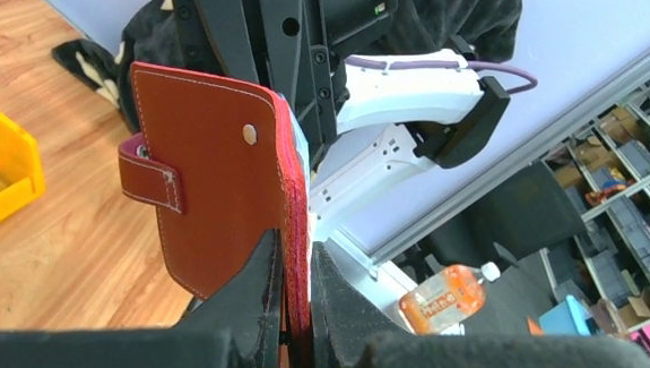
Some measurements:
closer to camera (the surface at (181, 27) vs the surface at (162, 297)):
the surface at (181, 27)
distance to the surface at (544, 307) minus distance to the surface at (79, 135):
382.6 cm
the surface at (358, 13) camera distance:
30.6 cm
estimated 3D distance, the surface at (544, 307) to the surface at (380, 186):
449.4 cm
